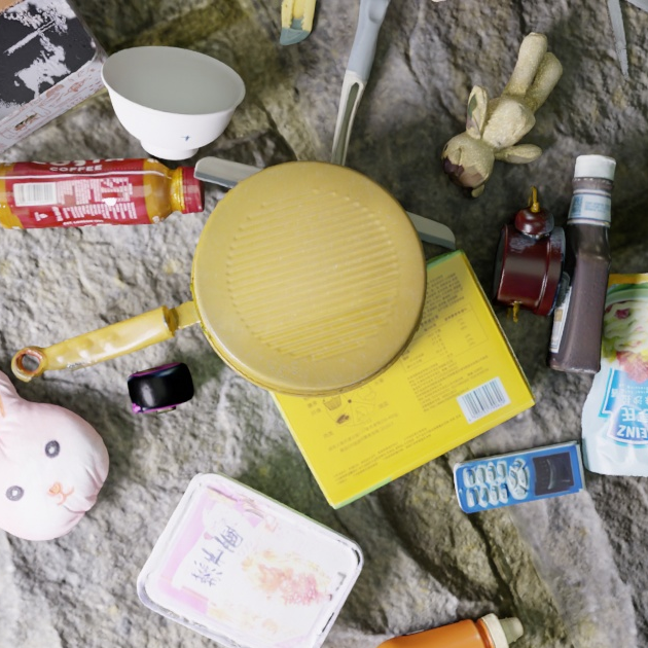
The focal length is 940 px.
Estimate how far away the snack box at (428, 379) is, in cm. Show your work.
Endpoints: (290, 433), (499, 322)
True span ≈ 21.4 cm
Span in pixels = √((499 − 290)² + (433 − 322)²) = 237 px
Depth = focal length × true span / span in pixels = 940 × 21.4 / 237 = 84.9 cm
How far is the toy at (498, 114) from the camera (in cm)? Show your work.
Endpoints: (446, 173), (561, 64)
True span ≈ 14.3 cm
Span in pixels = √((561 − 446)² + (173 − 64)²) = 158 px
Depth = focal length × true span / span in pixels = 940 × 14.3 / 158 = 85.1 cm
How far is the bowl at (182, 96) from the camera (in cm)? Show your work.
Endpoints: (105, 86), (245, 87)
True span ≈ 12.0 cm
Span in pixels = √((245 − 105)² + (87 − 86)²) = 140 px
Depth = focal length × true span / span in pixels = 940 × 12.0 / 140 = 80.6 cm
